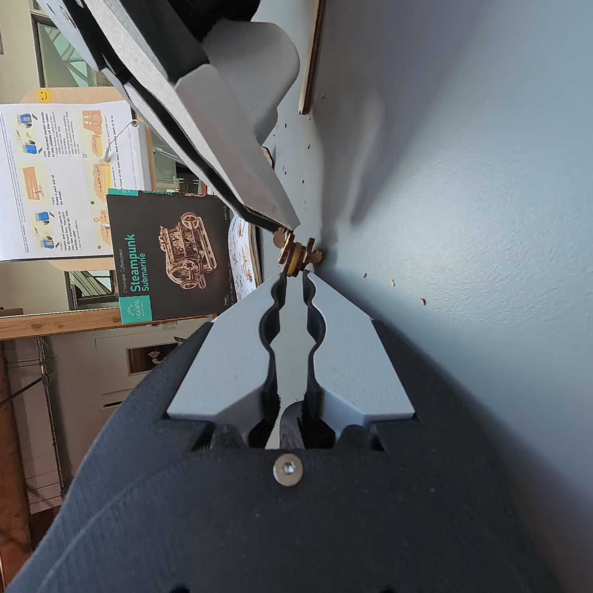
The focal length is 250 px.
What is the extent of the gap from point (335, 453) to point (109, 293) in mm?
5163

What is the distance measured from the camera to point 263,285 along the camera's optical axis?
4.64 inches

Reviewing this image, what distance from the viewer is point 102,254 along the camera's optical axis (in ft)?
1.667

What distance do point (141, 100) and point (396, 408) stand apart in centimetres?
16.3

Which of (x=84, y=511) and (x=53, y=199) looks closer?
(x=84, y=511)

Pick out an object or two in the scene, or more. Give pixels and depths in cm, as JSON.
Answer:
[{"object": "grey worktop", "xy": [449, 224], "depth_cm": 7.2}, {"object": "dark kit box", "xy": [170, 256], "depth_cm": 39.2}, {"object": "printed instruction sheet", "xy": [64, 179], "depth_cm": 48.5}, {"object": "small wooden assembly", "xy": [296, 253], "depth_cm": 13.6}]

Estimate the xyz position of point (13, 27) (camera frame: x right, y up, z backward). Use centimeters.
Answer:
(-345.3, 328.3, -303.8)

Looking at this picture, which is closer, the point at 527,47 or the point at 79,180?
the point at 527,47

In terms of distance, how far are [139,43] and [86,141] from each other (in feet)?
1.907

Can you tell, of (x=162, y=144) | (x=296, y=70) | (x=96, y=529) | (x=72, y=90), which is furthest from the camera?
(x=162, y=144)

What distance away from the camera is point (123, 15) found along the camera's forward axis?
0.071 metres

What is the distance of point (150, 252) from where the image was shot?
38.2 cm

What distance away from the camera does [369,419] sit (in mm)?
63

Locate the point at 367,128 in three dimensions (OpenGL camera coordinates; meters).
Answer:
(0.028, 0.067, -0.099)

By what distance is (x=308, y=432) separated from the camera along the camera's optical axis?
5.78 inches

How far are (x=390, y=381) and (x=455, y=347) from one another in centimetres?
2.2

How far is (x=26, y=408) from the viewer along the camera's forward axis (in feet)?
11.466

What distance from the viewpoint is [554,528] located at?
0.056 meters
